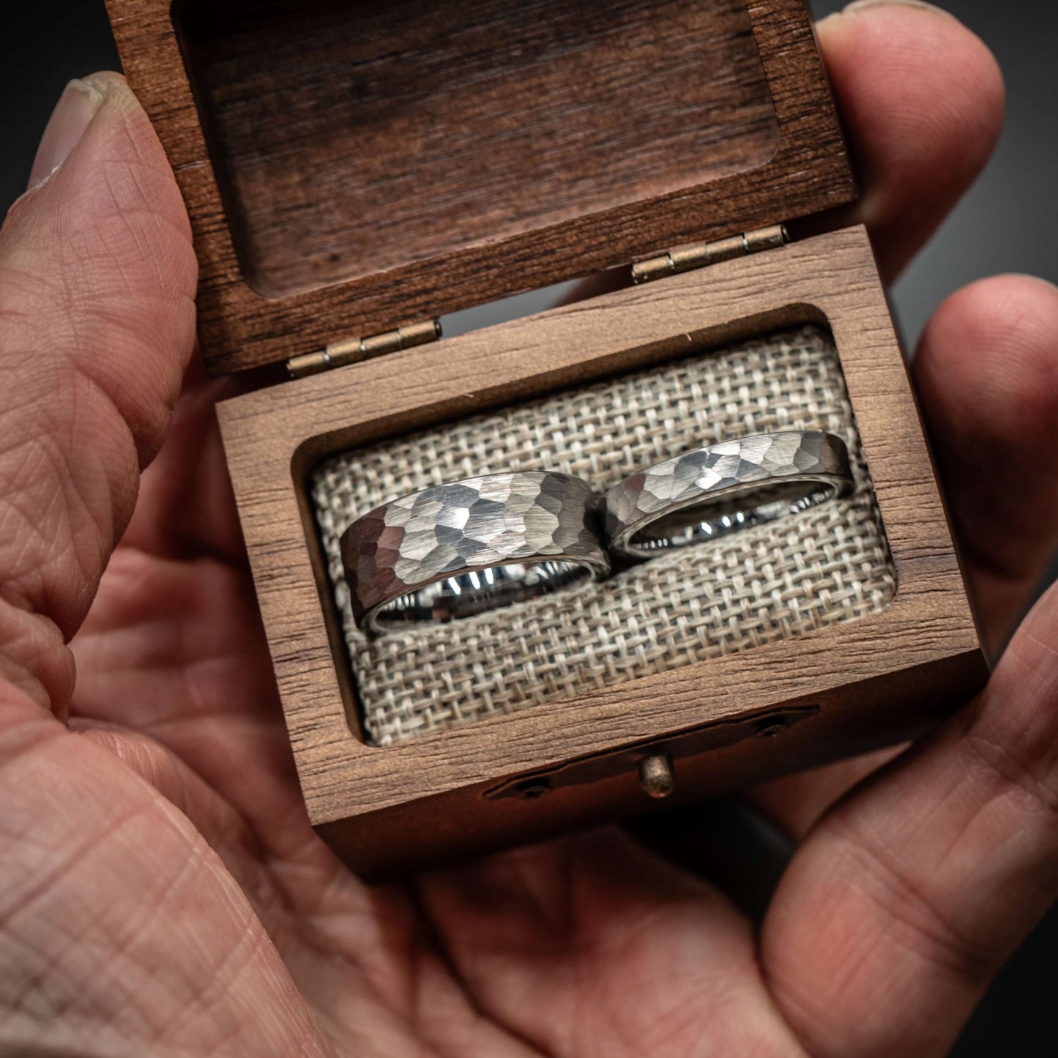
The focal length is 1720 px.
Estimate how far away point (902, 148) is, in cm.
16.1
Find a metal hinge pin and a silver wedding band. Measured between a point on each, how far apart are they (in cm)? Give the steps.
Metal hinge pin: pixel (709, 253), depth ≈ 14.8 cm
Silver wedding band: pixel (472, 548), depth ≈ 13.8 cm
Difference in the image plane ≈ 3.2 cm
Depth difference = 14.8 − 13.8 = 1.0 cm
Straight-line distance = √(difference in the image plane² + depth difference²) = √(3.2² + 1.0²) = 3.4 cm
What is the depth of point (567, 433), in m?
0.15
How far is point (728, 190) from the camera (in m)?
0.15
